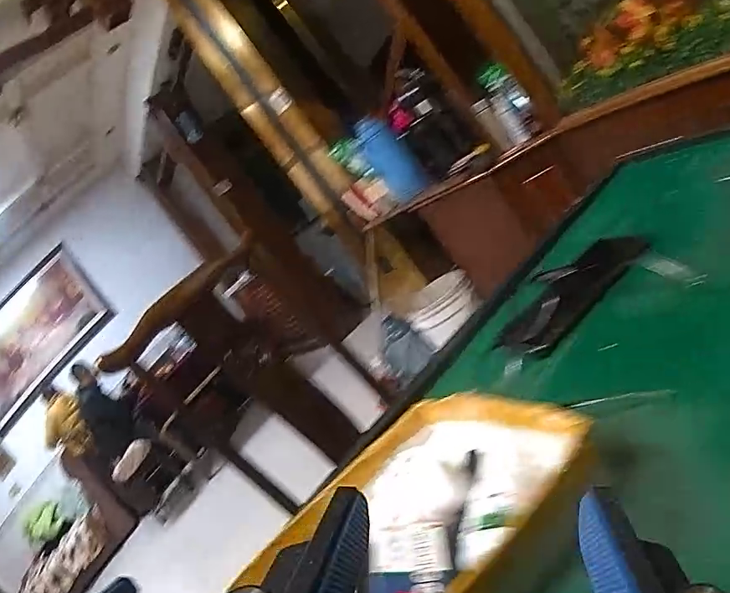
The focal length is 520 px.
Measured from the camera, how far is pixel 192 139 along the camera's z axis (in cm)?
366.4

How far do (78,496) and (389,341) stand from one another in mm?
3304

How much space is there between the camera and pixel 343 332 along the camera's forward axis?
3.725 meters

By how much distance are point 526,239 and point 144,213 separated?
4.301 m

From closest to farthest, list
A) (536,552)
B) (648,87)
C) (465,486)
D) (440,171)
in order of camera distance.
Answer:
(536,552) → (465,486) → (648,87) → (440,171)

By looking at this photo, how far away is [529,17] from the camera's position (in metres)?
1.317

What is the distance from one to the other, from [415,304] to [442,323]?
206 millimetres

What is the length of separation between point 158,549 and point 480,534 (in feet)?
11.774

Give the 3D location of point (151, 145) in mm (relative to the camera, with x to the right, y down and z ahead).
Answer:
(-1973, -1389, 4284)

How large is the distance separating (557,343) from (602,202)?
0.935ft

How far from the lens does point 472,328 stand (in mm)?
502

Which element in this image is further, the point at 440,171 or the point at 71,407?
the point at 71,407

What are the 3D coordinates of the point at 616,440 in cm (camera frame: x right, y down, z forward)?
(13.7, 7.8, 25.1)

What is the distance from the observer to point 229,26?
6.801ft

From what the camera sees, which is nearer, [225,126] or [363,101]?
[363,101]

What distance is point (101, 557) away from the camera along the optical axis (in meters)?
3.408

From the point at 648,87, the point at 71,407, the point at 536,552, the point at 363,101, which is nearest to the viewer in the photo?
the point at 536,552

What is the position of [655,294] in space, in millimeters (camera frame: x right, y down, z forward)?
(213, -6, 339)

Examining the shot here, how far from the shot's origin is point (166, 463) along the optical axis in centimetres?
348.8

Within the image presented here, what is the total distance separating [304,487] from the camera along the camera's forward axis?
2338 mm

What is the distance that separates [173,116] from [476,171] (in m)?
2.909

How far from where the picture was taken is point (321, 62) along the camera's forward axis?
222.2cm

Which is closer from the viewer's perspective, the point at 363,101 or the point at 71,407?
the point at 363,101
